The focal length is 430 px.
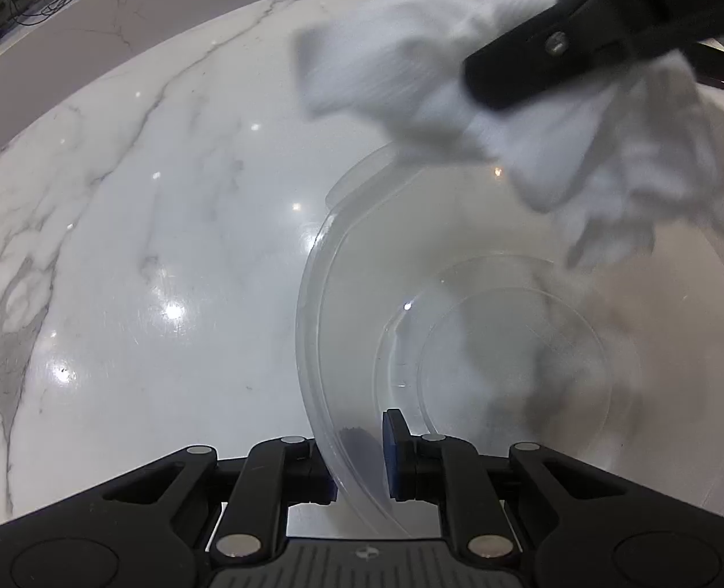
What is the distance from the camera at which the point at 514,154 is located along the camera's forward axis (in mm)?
116

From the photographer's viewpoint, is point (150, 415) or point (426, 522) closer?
point (426, 522)

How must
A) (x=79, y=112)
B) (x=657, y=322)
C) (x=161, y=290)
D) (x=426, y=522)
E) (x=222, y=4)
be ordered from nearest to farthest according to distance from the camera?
(x=426, y=522) → (x=657, y=322) → (x=161, y=290) → (x=79, y=112) → (x=222, y=4)

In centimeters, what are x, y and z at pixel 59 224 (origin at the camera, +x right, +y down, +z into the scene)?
(-21.3, -5.3, 24.6)

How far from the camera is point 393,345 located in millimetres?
189

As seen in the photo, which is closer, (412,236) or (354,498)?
(354,498)

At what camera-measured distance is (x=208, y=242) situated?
0.730 feet

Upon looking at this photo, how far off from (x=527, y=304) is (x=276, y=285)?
12.0 centimetres

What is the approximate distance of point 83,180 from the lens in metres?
0.26

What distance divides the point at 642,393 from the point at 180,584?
200 mm

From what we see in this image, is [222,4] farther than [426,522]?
Yes

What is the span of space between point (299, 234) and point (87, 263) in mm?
139

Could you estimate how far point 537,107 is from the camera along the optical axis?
105 millimetres

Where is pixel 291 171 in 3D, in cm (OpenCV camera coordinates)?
(-4.1, -7.1, 23.9)

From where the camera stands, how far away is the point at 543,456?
0.09 meters

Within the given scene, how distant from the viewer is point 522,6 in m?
0.09

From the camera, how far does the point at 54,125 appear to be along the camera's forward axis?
1.007 ft

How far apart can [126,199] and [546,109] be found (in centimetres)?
24.9

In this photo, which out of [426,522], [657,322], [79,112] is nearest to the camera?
[426,522]

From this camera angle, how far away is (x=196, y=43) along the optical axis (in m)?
0.33

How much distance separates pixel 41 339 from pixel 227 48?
0.895ft

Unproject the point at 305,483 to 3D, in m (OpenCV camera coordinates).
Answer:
(-0.014, 0.046, 0.096)
